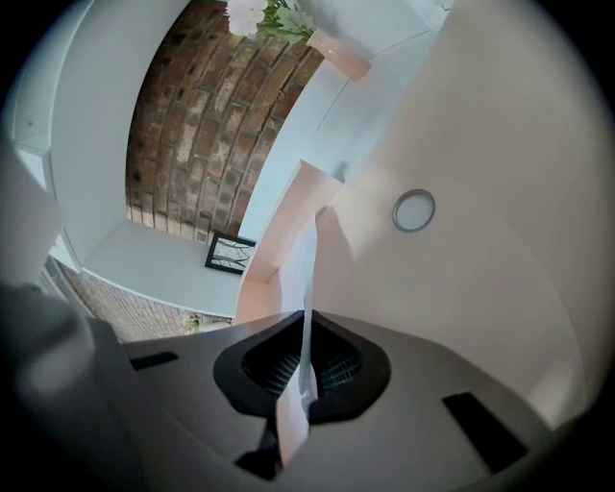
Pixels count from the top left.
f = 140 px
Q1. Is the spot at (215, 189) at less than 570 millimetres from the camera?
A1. yep

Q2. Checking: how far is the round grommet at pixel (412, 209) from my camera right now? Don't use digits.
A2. eighty millimetres

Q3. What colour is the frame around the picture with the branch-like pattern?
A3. The frame is black.

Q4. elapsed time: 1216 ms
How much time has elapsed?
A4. The elapsed time is 1216 ms.

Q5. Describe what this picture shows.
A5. A tilted fisheye view from a gripper shows a thin, pale sheet-like item at the gripper, a pale surface with a round disc-like fitting, a vase of flowers, a framed picture and a brick wall.

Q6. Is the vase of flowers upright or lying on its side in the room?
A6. The vase is standing upright on a white surface, though the camera's tilt makes it look slanted.

